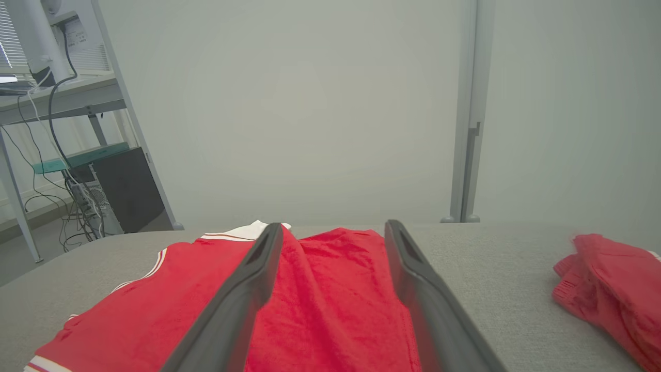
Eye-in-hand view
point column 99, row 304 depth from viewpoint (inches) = 12.5
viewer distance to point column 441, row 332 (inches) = 2.5
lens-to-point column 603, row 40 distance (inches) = 20.4
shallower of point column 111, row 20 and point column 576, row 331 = point column 576, row 331
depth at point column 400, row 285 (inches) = 3.4
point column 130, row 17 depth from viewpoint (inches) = 26.6
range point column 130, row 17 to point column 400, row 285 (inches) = 39.2
